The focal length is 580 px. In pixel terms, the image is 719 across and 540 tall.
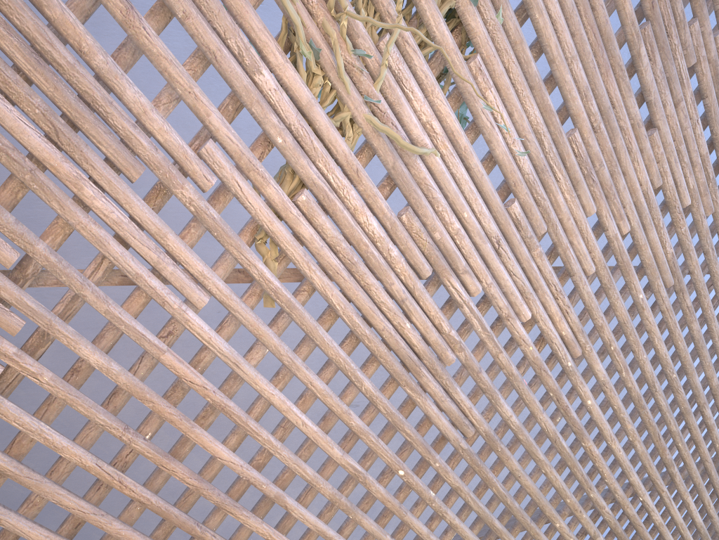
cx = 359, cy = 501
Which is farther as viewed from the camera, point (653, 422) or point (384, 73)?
point (653, 422)

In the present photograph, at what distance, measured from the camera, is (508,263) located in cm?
139

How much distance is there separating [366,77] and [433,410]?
0.68 metres

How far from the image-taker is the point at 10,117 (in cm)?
83

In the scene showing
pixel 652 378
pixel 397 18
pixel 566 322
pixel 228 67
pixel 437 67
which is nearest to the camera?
pixel 228 67

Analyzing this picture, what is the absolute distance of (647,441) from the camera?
2068mm

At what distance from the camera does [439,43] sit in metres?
1.13

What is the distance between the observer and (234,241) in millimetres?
1040

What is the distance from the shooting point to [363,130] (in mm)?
1113

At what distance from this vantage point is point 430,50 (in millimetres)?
1149

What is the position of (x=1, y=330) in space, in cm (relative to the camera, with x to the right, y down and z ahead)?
(-133, -64, 214)

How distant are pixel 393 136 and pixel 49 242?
66 centimetres

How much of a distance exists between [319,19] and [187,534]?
2.13 metres

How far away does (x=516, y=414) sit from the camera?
1.66m

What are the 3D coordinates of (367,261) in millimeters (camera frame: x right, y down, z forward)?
(17, -502, 1203)

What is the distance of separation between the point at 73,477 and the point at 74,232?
95cm

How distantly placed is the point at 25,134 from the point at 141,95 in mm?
186

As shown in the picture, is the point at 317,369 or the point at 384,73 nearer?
the point at 384,73

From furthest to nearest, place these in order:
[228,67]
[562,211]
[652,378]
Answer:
[652,378] > [562,211] > [228,67]

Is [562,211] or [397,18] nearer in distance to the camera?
[397,18]

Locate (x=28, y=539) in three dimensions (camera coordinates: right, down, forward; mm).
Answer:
(-590, 66, 1029)

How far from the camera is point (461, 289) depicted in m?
1.34

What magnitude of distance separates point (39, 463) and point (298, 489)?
114 cm
